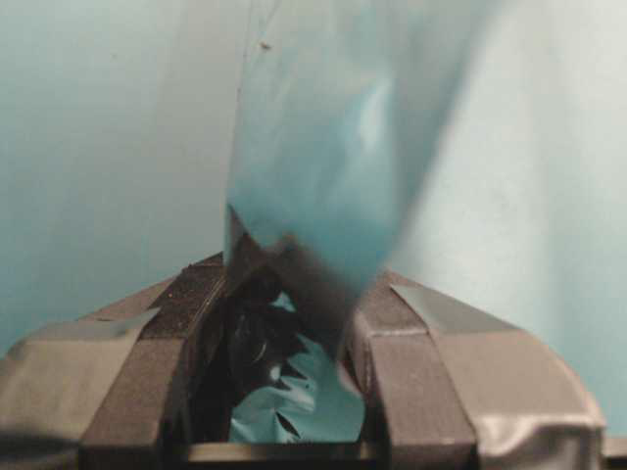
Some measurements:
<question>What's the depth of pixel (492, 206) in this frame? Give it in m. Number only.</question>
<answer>0.188</answer>
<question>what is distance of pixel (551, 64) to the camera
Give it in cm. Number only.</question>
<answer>21.8</answer>
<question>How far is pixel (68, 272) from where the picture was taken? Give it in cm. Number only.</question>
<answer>16.3</answer>
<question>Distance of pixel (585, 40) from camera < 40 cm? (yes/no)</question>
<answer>yes</answer>
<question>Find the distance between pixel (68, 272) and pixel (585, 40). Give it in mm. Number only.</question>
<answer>193</answer>
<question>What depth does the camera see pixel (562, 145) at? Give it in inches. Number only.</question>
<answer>7.9</answer>
